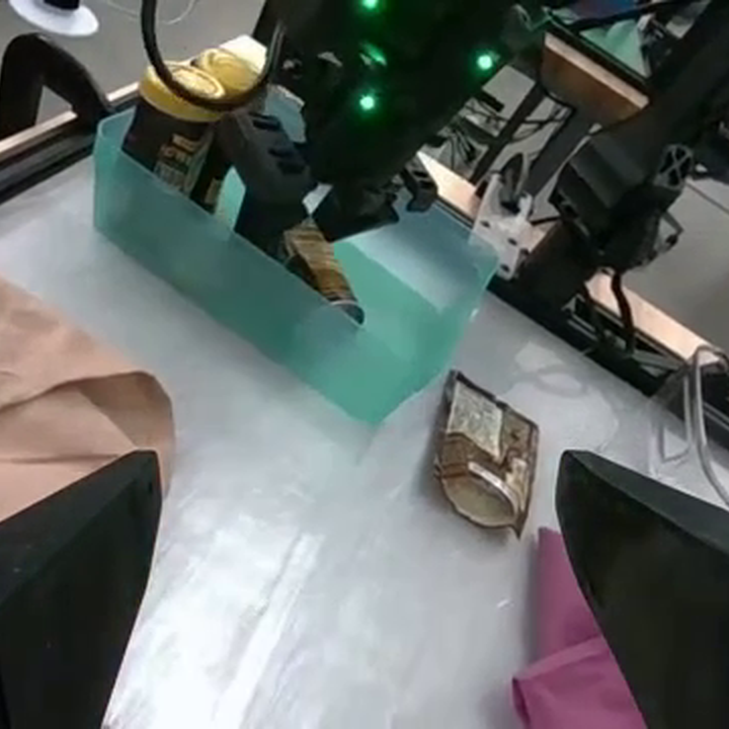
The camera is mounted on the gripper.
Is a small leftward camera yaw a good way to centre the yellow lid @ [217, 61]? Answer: Yes
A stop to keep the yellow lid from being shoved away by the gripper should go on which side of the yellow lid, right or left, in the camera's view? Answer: Left
